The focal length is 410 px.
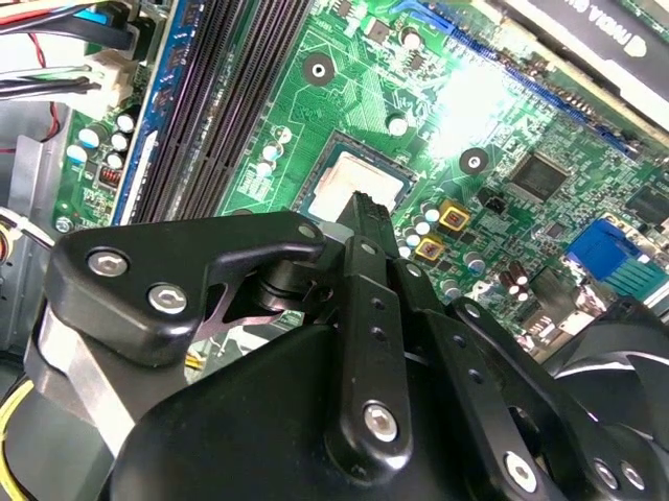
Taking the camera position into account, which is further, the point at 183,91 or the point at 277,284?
the point at 183,91

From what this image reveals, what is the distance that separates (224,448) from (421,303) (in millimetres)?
68

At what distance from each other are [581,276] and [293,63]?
0.557 feet

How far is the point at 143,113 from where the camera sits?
134 millimetres

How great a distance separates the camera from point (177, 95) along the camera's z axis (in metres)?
0.157

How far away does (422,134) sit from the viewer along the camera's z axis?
0.562ft

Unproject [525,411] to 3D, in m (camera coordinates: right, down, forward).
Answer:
(0.046, 0.040, 0.099)

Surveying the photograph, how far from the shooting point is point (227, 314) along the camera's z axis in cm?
10.5

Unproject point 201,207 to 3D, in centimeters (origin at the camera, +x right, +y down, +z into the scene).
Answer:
(-6.0, -1.9, 18.6)

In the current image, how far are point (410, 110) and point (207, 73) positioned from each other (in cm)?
8.0

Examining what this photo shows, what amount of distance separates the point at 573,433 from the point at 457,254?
121mm

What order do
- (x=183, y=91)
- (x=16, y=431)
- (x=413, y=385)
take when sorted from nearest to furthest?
(x=413, y=385) < (x=183, y=91) < (x=16, y=431)

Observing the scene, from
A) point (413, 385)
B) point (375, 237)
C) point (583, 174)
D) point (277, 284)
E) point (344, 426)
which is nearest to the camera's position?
point (344, 426)

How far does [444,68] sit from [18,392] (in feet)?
0.722

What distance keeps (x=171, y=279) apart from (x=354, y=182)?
0.114 metres

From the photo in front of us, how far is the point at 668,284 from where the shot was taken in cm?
17.2

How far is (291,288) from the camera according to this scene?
11.0 cm

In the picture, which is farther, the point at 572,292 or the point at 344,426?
the point at 572,292

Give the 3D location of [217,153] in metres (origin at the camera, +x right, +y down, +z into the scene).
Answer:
(-0.048, -0.039, 0.172)

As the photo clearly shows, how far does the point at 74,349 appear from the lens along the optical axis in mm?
70

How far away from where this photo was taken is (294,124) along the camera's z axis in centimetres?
17.0

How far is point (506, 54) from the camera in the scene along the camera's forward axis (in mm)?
122

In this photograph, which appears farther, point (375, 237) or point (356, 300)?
point (375, 237)
